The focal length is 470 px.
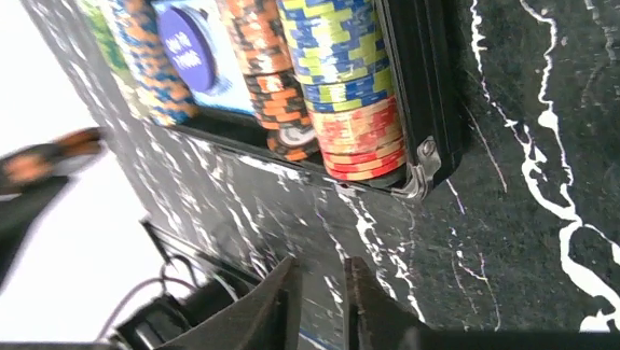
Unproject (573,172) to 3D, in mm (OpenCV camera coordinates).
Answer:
(94, -1, 160)

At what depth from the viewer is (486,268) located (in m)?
0.220

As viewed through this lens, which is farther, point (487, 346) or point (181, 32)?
point (181, 32)

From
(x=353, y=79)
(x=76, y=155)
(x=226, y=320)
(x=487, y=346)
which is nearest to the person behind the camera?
(x=487, y=346)

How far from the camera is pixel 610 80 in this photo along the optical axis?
5.37 inches

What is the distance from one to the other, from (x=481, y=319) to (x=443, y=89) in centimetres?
13.8

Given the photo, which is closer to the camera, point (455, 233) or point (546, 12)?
point (546, 12)

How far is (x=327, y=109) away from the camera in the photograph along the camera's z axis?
17.3cm

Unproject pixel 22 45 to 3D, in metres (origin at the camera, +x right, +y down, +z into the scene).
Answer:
(-0.414, -0.185, 0.718)

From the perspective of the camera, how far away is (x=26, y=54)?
0.720 metres

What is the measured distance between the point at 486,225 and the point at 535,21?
0.094 metres

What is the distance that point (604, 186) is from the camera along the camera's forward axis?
0.154m

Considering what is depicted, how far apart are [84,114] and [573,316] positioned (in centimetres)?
75.6

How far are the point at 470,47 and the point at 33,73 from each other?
733 mm

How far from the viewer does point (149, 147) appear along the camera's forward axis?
574 millimetres

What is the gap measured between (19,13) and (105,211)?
1.027 ft

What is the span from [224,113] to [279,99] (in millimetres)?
99

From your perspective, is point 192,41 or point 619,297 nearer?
point 619,297

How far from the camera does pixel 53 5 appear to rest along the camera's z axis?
1.861 feet

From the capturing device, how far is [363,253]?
0.305 meters

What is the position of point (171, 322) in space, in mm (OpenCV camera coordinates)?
(-157, 169, 533)

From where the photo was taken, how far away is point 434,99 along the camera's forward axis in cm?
16.6

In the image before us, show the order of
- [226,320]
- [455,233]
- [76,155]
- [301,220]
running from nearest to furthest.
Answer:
[226,320] → [76,155] → [455,233] → [301,220]
